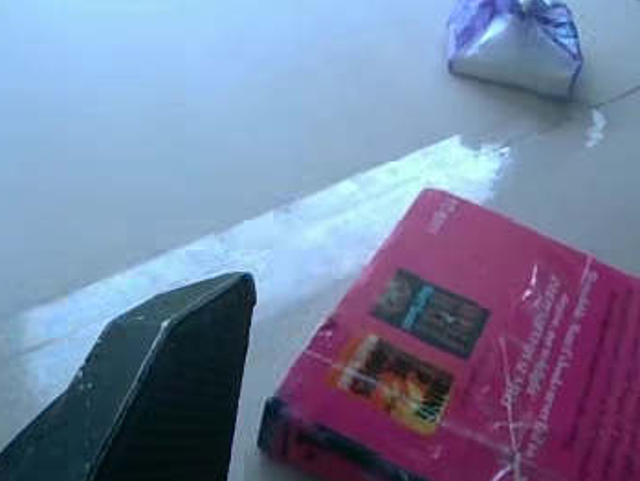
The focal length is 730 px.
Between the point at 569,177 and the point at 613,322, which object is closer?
the point at 613,322

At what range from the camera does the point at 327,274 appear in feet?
0.904

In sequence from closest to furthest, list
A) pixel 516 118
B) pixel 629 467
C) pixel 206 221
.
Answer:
pixel 629 467 → pixel 206 221 → pixel 516 118

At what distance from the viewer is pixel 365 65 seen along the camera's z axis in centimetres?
42.1

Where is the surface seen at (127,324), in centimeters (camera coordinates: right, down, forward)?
(-2.0, 0.9, 8.1)

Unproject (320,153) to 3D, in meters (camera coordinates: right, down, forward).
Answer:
(0.001, -0.041, 0.342)

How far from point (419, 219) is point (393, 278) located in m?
0.040

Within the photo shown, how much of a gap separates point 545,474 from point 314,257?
0.123m

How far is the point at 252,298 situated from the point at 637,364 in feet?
0.585

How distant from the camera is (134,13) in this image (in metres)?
0.422

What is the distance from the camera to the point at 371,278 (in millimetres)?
257

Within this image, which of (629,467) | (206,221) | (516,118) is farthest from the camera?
(516,118)

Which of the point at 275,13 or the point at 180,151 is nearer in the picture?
the point at 180,151

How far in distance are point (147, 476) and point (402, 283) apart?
192mm

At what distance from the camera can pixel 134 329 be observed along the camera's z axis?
0.079 m

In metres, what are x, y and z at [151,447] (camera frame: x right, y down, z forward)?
(-0.016, 0.019, 0.070)

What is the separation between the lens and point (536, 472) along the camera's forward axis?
0.645 ft

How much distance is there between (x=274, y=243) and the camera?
0.287 meters

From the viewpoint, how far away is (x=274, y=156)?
1.099ft

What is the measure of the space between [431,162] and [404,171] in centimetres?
1.9

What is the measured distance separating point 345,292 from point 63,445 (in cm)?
18.7

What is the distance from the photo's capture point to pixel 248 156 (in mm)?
332
